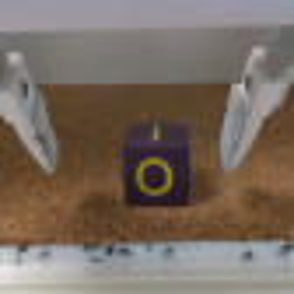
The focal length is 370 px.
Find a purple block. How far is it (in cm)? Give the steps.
Position in the image: (155, 173)
Edges: (155, 124), (155, 204)
Apparent size = 204 − 124 = 80 px
Physical size ≈ 4.2 cm
Distance = focal length × physical size / apparent size = 370 × 4.2 / 80 = 19.4 cm
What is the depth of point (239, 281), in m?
0.168
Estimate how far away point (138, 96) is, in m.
0.385
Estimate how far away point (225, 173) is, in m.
0.234
